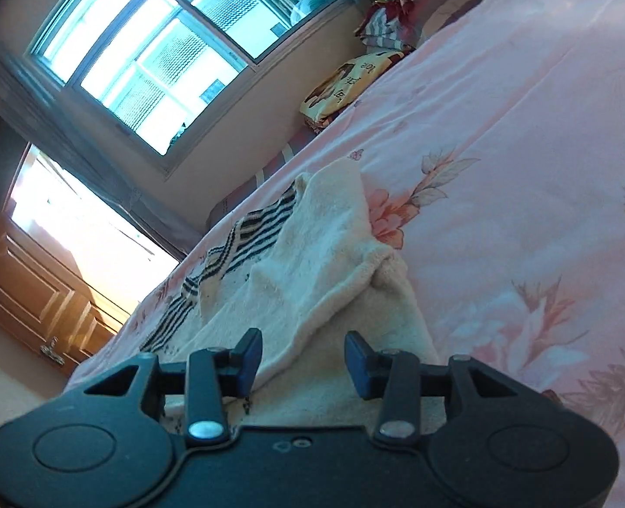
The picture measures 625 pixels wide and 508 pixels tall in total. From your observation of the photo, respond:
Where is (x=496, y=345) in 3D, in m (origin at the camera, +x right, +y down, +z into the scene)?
(0.080, 0.039, 0.120)

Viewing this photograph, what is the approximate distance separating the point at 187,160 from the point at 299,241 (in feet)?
5.634

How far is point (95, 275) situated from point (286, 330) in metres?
2.654

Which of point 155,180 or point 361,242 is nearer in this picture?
point 361,242

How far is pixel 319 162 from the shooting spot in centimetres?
37.5

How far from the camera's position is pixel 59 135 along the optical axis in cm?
133.3

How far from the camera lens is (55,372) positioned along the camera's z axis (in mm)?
1492

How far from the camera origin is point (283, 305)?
0.770 ft

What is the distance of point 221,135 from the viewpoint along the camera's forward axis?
1.697m

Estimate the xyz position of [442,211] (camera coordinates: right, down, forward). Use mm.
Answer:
(84, -28, 195)

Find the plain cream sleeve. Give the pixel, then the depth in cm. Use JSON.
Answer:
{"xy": [325, 261], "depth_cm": 20.8}

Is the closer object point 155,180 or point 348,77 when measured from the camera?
point 348,77

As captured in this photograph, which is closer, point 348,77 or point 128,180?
point 348,77

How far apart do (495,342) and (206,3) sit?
343.9 centimetres

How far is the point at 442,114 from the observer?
260 millimetres

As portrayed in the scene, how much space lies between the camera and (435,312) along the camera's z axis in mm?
155

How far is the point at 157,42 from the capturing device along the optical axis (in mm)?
1611

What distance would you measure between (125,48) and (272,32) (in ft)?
4.726
